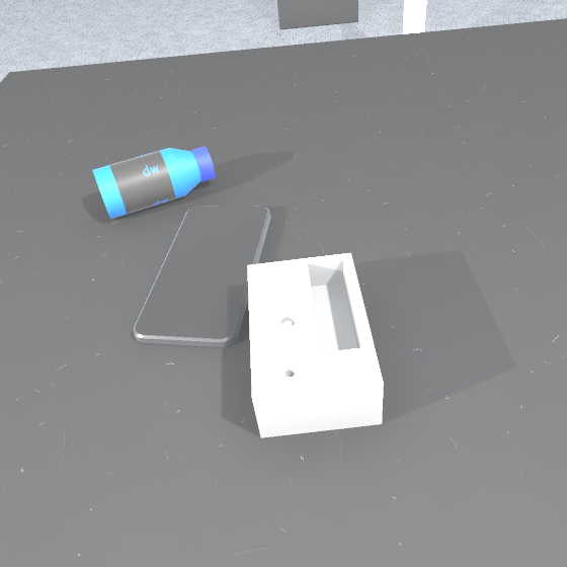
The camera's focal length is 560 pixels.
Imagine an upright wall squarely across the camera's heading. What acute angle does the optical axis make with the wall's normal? 43 degrees
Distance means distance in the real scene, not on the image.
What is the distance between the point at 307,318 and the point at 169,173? 0.222 meters
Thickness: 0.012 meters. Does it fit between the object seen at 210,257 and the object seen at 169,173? yes
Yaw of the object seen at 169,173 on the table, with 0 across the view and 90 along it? 23 degrees
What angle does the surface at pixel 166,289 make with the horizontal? 0 degrees
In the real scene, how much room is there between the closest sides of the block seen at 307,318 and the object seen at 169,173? 0.151 meters
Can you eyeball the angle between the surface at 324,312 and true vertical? 90 degrees
